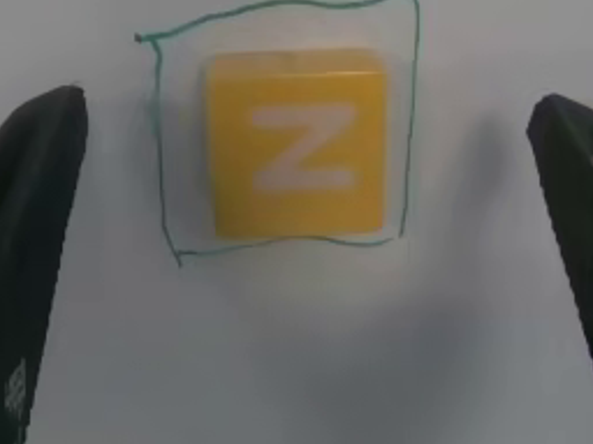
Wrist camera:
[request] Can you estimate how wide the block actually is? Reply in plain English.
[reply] It's about 30 mm across.
